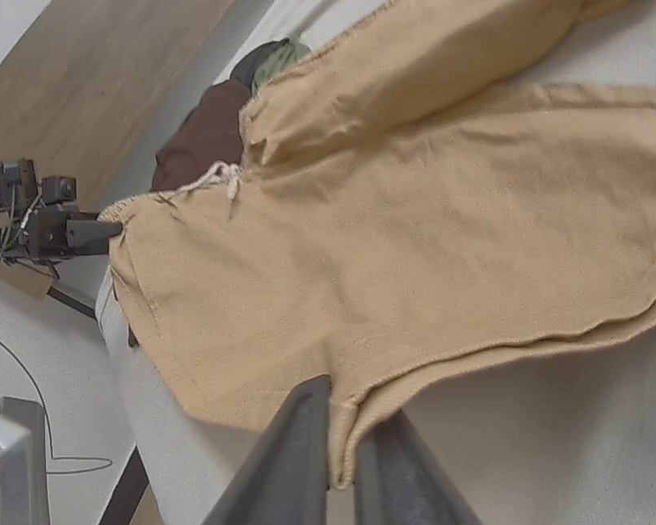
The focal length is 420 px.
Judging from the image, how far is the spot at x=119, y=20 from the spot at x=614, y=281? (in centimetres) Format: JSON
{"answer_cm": 116.7}
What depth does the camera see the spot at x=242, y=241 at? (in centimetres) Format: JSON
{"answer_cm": 36.3}
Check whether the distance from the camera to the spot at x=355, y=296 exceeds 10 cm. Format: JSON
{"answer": true}
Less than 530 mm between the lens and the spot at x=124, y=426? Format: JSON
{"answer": false}
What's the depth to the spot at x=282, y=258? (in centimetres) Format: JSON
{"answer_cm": 32.6}
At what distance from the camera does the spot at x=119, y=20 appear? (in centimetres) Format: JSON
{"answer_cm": 89.0}
